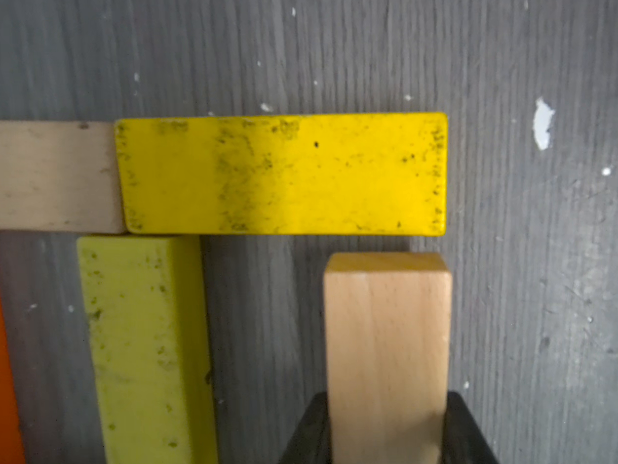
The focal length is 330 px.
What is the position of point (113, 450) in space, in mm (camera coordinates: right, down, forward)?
(-59, 64, 121)

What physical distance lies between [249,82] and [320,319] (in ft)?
0.237

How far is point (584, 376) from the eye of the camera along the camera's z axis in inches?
3.48

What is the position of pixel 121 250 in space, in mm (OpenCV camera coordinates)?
(-51, 5, 108)

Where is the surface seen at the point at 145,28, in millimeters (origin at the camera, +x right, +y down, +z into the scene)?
(-47, -57, 112)

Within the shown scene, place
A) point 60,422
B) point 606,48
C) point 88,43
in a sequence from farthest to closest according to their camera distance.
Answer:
point 60,422 > point 88,43 > point 606,48

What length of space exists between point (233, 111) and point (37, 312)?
9.8cm

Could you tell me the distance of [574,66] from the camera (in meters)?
0.077

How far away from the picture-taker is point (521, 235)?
0.088 meters

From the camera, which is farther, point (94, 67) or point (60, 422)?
point (60, 422)

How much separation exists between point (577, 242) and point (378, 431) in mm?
75

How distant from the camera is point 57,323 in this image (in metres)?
0.138

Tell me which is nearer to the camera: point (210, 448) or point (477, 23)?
point (477, 23)

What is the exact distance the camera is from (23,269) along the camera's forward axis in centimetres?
13.9

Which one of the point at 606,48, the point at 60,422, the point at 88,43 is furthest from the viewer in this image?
the point at 60,422

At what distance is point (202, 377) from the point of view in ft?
0.388

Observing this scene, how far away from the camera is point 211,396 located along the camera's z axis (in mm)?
123

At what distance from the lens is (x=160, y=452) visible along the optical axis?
0.381 feet

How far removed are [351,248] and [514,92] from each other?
0.064 meters

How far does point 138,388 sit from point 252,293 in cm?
4.1

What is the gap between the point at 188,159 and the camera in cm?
9.9

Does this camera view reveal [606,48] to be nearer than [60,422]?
Yes
